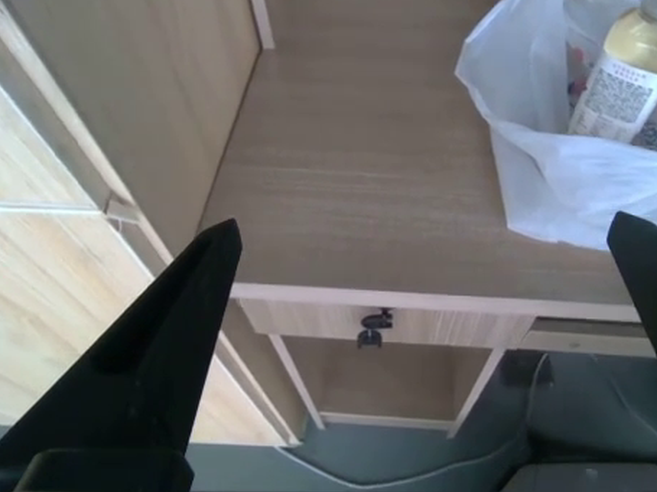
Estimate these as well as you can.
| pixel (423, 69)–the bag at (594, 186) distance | 271 millimeters |
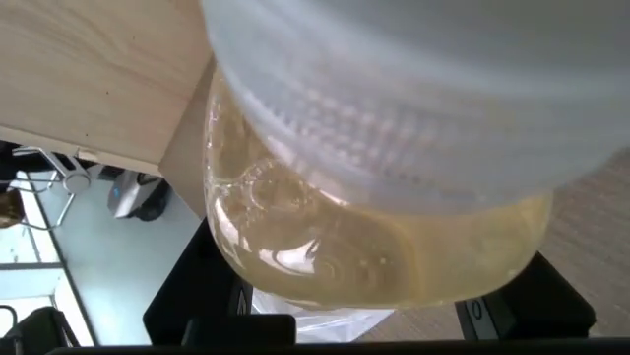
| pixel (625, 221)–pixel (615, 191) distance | 18 millimeters |
